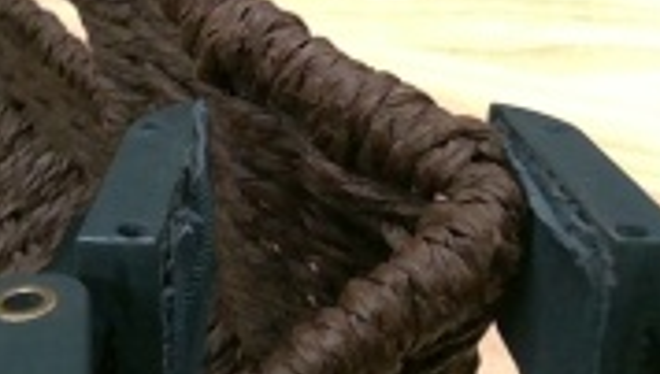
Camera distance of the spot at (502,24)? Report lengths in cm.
28.8 cm
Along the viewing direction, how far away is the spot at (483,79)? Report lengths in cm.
27.0 cm
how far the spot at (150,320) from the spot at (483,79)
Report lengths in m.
0.214 m
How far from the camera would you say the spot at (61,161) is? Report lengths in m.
0.237 m
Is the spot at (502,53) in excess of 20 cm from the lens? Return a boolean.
true
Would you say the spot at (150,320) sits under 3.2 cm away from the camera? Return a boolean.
false
